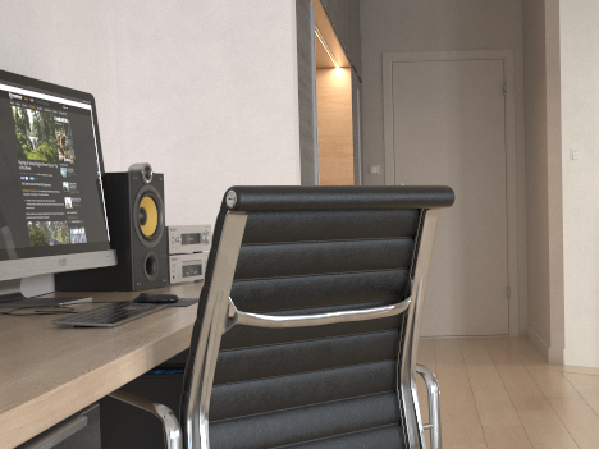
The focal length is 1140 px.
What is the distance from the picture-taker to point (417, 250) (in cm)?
196

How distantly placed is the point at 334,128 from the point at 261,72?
335 centimetres

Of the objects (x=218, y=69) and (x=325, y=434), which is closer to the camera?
(x=325, y=434)

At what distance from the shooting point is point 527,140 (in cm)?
807

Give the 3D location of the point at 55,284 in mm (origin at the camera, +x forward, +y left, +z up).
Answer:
(3244, 678, -170)

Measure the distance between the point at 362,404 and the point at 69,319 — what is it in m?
0.58

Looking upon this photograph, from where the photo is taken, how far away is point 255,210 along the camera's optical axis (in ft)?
5.52

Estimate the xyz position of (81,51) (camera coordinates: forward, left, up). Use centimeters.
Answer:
(356, 66, 53)

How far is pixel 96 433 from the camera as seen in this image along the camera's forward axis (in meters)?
1.52

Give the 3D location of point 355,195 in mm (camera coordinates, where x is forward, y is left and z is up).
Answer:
(1792, -88, 46)

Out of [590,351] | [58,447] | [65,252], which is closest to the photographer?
[58,447]

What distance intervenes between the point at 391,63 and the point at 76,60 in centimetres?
515

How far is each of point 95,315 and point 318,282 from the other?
23.0 inches

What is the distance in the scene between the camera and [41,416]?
4.30 ft

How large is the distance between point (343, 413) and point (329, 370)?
84 mm

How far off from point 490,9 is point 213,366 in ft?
23.0

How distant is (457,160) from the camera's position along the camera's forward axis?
838 centimetres

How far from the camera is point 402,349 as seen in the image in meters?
2.02

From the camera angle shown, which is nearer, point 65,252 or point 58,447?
point 58,447

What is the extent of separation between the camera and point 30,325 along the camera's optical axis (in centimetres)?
221

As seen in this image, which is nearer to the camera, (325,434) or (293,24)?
(325,434)

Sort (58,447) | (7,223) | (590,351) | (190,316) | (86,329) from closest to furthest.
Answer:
(58,447), (86,329), (190,316), (7,223), (590,351)

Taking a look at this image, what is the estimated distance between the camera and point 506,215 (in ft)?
27.4
